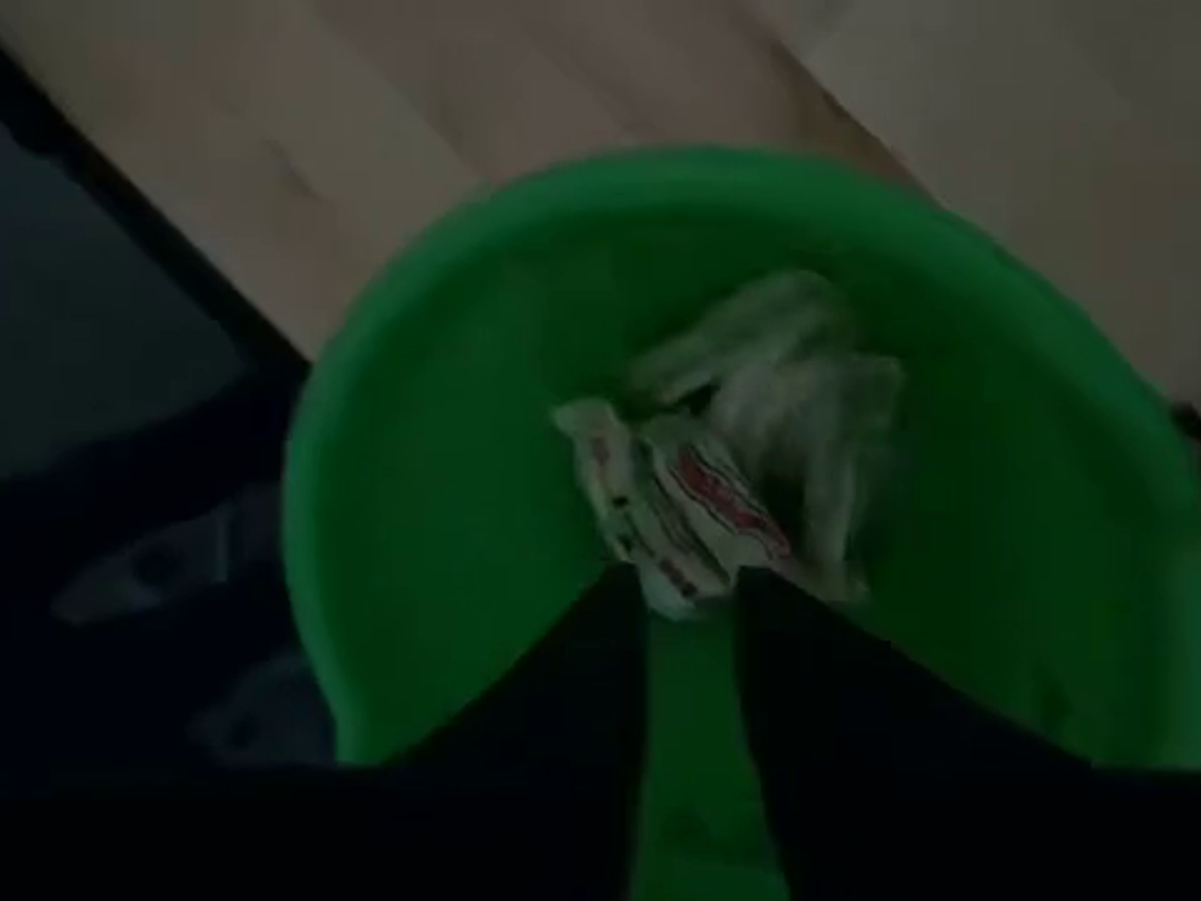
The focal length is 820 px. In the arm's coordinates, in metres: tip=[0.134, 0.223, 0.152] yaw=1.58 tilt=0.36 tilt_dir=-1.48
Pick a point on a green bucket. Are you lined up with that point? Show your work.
Green bucket: at (411, 501)
Where the gripper would land: (838, 331)
Offset right in the image ≈ -0.077 m
Offset up in the image ≈ -0.018 m
Image right, in the arm's axes = (cos(yaw), sin(yaw)) = (cos(1.58), sin(1.58)) = (-0.009, 1.000)
Image up, in the arm's axes = (-sin(yaw), cos(yaw)) = (-1.000, -0.009)
Move = offset right × image right + offset up × image up = -0.077 × (-0.009, 1.000) + (-0.018) × (-1.000, -0.009) = (0.019, -0.077) m
Target = tip + move = (0.134, 0.223) + (0.019, -0.077) = (0.153, 0.146) m
Distance to move = √(0.019² + (-0.077)²) = 0.079 m
Lined up (within 0.02 m)? 0.079 ≥ 0.02, so no
